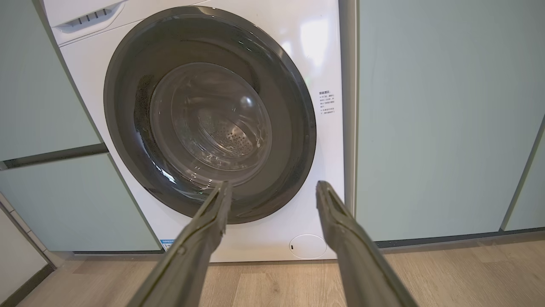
(1) What's the distance between point x=449, y=239 and point x=410, y=276? Use centimeters. Roughly is fine. Reply in plain English.
Solution: 16 cm or so.
(2) Work out how far point x=449, y=239 is from the camera's viewpoint. Use centimeters. Roughly is fine. Reply in plain English.
Solution: Looks like 61 cm.
(3) What depth does the camera see point x=284, y=46 at? Use centimeters. Roughly is fine. Reply in plain English.
Solution: Maybe 42 cm.
